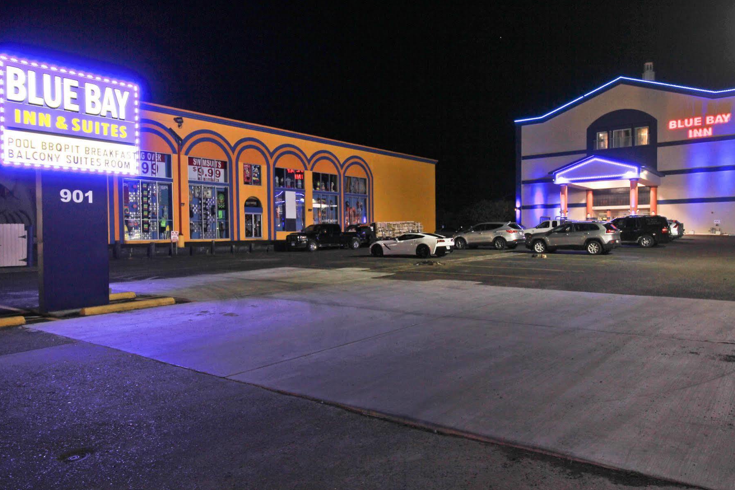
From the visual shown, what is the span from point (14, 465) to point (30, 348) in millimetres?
4706

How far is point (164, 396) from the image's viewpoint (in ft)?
19.4

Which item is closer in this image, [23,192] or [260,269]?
[260,269]

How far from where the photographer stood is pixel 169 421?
203 inches

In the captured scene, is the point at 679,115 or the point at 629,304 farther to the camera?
the point at 679,115

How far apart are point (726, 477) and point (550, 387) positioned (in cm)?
222

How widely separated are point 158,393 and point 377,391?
2.46m

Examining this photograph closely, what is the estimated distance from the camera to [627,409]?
16.8 ft

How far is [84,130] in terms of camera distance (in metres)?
11.4

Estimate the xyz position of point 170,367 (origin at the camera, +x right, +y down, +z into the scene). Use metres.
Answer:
(-2.59, 1.61, 7.11)

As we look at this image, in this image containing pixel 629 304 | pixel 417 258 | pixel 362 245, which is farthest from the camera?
pixel 362 245

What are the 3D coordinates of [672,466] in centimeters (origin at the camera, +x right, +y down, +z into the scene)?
(229, 166, 393)

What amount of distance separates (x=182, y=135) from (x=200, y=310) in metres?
25.0

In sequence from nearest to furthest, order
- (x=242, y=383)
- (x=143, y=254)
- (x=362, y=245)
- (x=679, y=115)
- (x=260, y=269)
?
(x=242, y=383) → (x=260, y=269) → (x=143, y=254) → (x=362, y=245) → (x=679, y=115)

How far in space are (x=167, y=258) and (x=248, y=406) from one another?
24.8 m

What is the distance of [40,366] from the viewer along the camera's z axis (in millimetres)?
7261

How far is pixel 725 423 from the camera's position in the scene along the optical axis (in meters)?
4.71

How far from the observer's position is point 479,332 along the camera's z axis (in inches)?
341

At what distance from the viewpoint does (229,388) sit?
6169 mm

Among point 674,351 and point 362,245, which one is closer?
point 674,351

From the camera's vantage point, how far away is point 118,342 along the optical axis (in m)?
8.64

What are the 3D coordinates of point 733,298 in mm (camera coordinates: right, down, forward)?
(8021, 1179, 11511)

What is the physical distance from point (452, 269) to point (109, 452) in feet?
50.4
